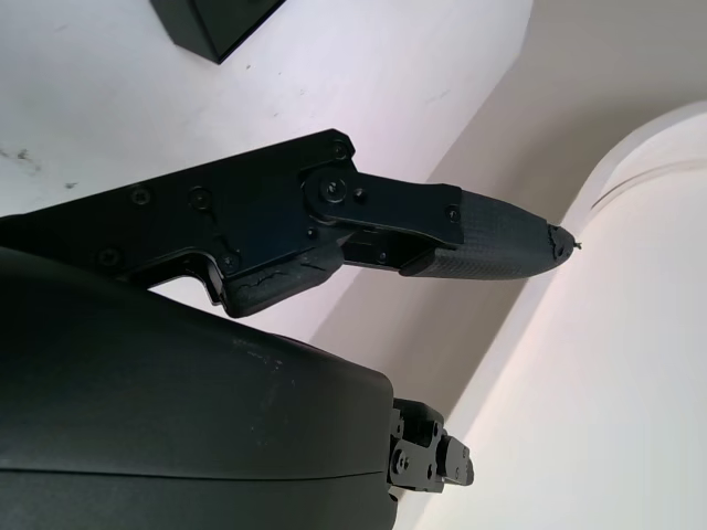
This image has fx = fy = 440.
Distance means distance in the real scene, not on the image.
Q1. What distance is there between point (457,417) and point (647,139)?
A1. 66.5 cm

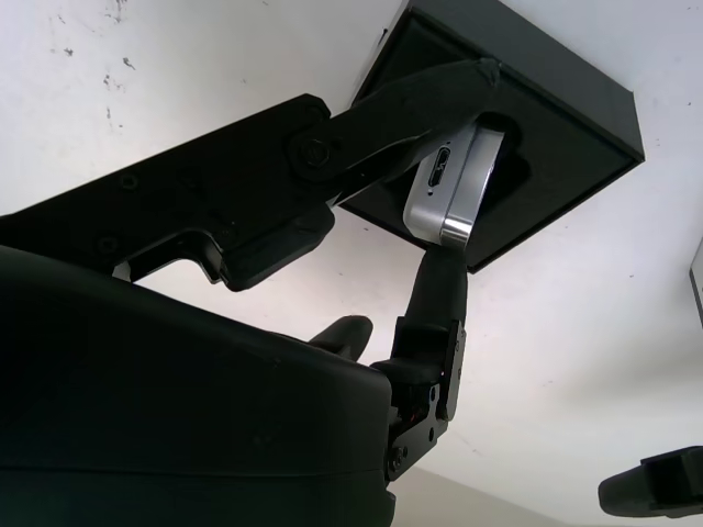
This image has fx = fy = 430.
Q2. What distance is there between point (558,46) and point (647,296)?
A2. 16.2 cm

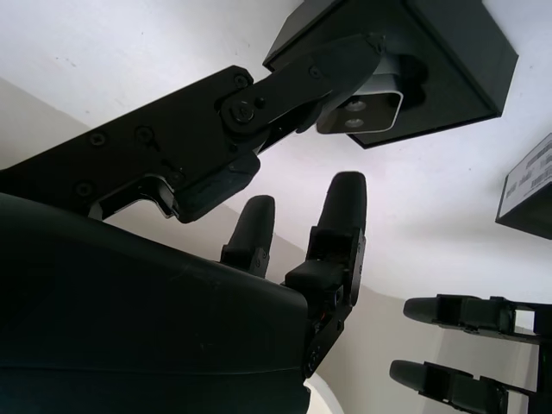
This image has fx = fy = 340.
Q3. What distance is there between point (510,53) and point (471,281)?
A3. 43.5 cm

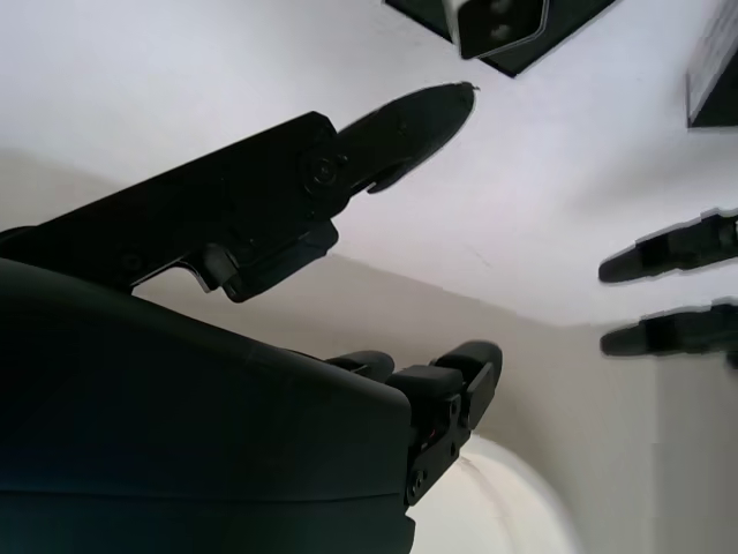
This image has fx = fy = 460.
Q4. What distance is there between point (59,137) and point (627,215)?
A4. 62.0 cm

